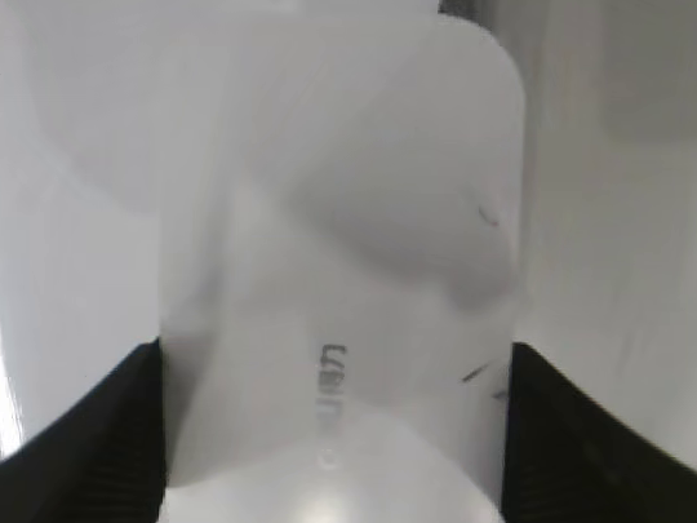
So how far away from us is pixel x=362, y=451 in this picture?
1) 21.3 centimetres 2) 11.7 centimetres 3) 39.0 centimetres 4) 71.3 centimetres

2)

Is pixel x=70, y=512 located more distant from the camera compared to pixel x=427, y=92?
1) Yes 2) No

2)

How far is it from pixel x=336, y=251 over to pixel x=427, y=92?
1) 3.0 centimetres 2) 0.7 centimetres 3) 1.4 centimetres

1)

Is pixel x=634, y=417 less than 50 centimetres away from where the picture was taken?
1) Yes 2) No

1)

How far is pixel x=336, y=251 from me, looking through this camera?
1) 4.4 centimetres 2) 6.9 centimetres 3) 10.6 centimetres 4) 16.4 centimetres

3)

Would you say pixel x=448, y=491 or pixel x=626, y=296 is farther from the camera?
1) pixel x=448, y=491 2) pixel x=626, y=296

2)

